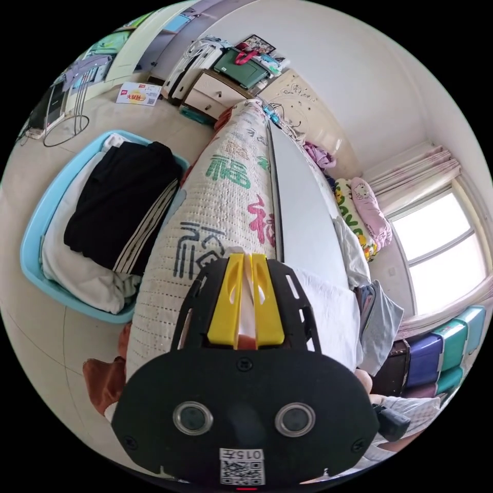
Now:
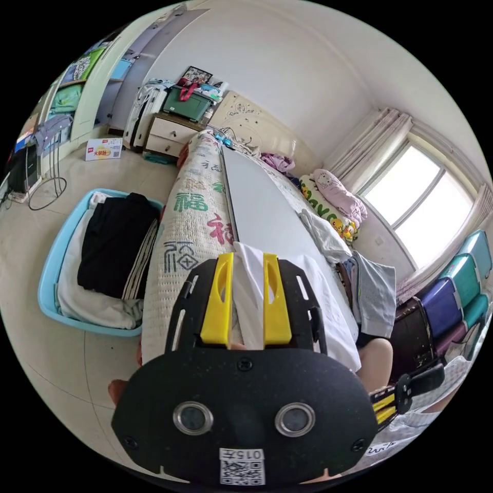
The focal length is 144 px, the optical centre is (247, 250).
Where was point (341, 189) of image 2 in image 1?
[375, 207]
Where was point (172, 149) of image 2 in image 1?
[213, 109]
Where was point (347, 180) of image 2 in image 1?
[382, 199]
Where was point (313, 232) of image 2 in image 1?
[343, 246]
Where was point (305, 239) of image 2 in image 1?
[336, 252]
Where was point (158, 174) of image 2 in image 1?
[191, 131]
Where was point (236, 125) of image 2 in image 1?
[288, 105]
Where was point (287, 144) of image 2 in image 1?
[332, 140]
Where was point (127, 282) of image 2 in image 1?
[123, 251]
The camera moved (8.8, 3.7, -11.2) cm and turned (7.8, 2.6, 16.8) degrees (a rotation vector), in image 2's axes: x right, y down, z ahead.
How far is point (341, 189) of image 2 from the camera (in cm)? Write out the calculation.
Same point in image 1: (375, 207)
Lens distortion: too large to triangulate
Depth ≈ 166.9 cm
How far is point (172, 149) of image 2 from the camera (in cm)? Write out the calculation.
Same point in image 1: (213, 109)
Lens distortion: too large to triangulate
Depth ≈ 141.2 cm
